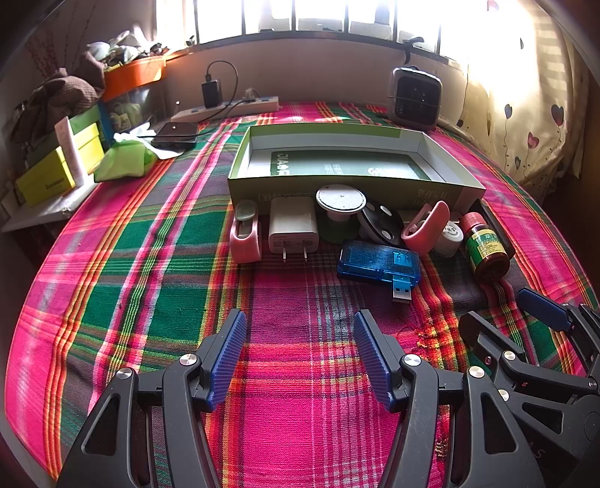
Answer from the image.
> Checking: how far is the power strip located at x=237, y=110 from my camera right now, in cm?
42.7 cm from the camera.
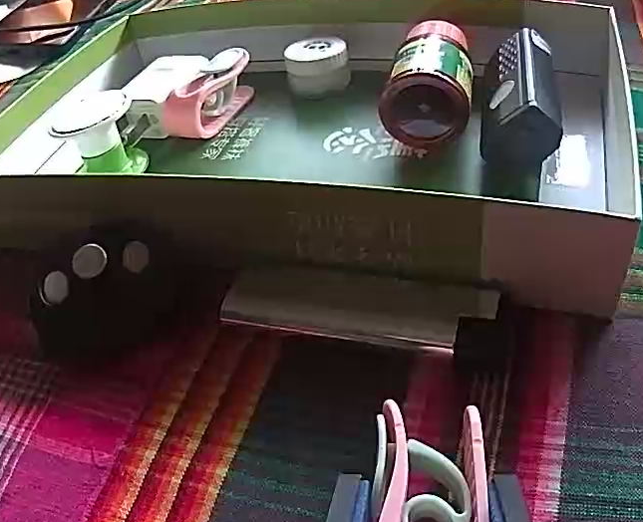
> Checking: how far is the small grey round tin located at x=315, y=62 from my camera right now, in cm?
24.8 cm from the camera.
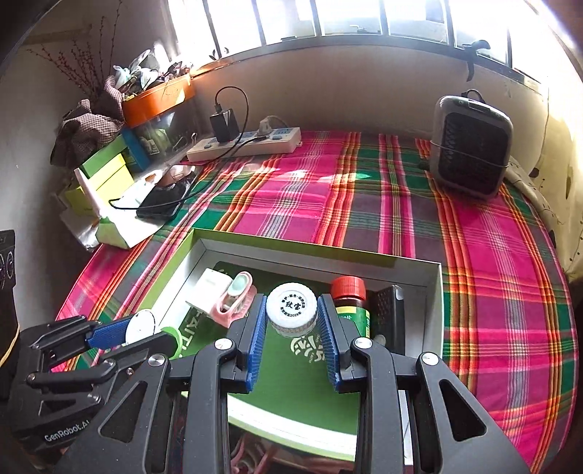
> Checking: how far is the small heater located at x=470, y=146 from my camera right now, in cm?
19.3 cm from the camera.
